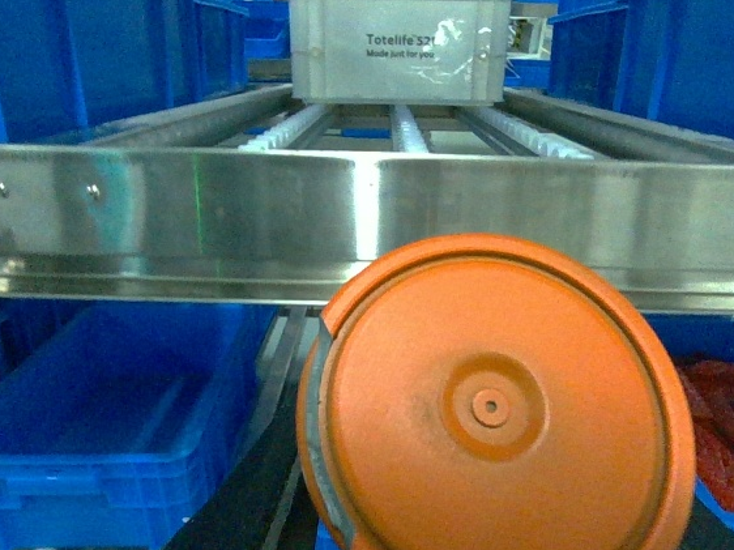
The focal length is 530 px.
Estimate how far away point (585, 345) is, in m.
0.065
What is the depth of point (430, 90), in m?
0.937
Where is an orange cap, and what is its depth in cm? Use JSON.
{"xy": [495, 423], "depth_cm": 6.4}
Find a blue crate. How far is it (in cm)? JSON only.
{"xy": [728, 339], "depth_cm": 97.3}
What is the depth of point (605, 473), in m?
0.063
